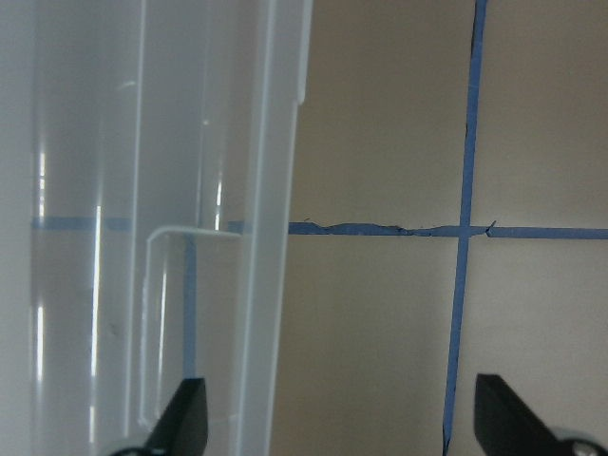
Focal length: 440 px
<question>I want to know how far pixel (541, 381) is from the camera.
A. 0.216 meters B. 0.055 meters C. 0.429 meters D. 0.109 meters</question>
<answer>C</answer>
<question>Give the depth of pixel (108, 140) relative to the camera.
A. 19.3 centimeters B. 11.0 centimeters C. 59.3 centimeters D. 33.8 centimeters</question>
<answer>D</answer>
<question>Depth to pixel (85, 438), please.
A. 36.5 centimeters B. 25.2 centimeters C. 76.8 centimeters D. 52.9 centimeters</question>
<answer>A</answer>
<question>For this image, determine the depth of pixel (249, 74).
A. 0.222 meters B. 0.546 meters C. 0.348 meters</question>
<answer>C</answer>
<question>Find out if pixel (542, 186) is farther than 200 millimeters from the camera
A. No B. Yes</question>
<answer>B</answer>
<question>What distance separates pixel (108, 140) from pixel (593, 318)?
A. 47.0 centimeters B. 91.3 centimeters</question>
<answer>A</answer>
